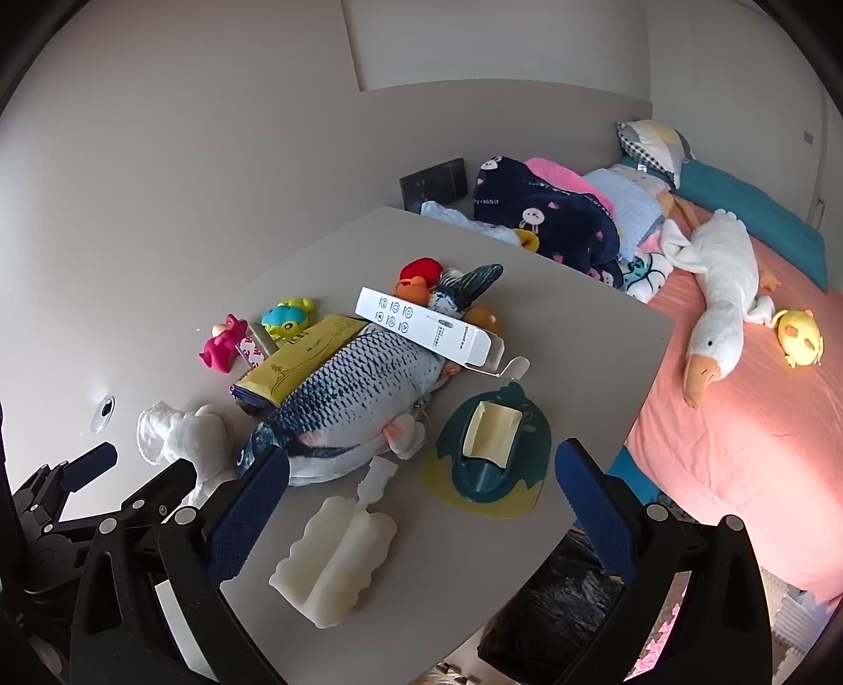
| depth at the dark green duck-shaped holder | 18.9 cm. |
| the opened white carton distance to camera | 22.3 cm. |
| the opened white carton measured width | 2.6 cm. |
| the black bag depth from viewpoint | 56.3 cm. |
